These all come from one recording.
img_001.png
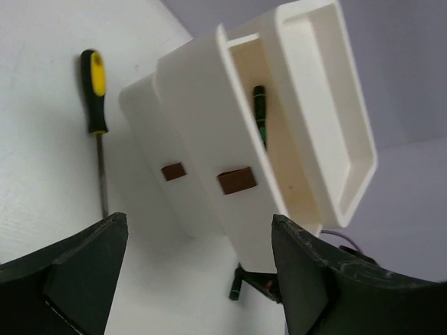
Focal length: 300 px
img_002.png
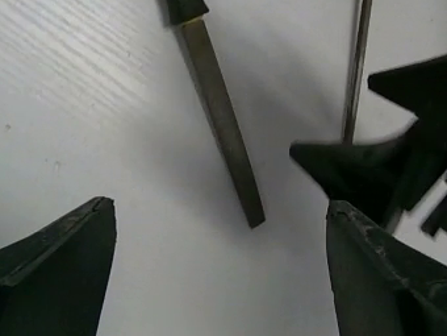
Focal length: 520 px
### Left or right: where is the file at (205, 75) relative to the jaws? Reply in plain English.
The answer is left.

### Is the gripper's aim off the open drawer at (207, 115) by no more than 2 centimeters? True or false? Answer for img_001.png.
false

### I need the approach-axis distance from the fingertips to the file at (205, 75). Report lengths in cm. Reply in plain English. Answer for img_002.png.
16.8 centimeters more.

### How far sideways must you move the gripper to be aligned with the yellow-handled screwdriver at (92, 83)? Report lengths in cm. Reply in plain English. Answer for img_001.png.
Roughly 14.4 centimeters left.

